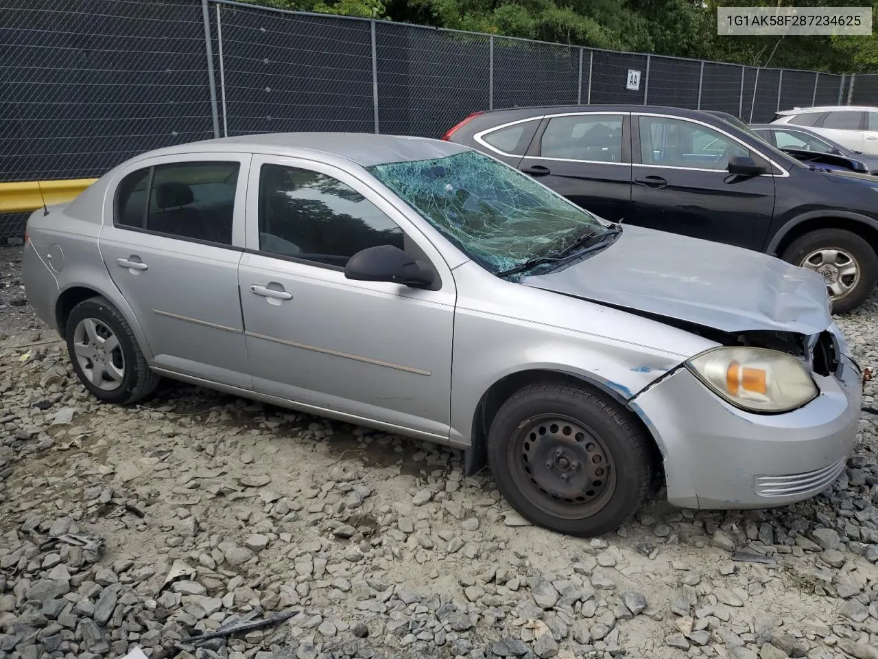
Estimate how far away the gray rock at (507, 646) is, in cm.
268.9
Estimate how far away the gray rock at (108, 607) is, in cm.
288.9
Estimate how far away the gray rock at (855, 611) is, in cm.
282.0
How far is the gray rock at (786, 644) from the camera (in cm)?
267.2
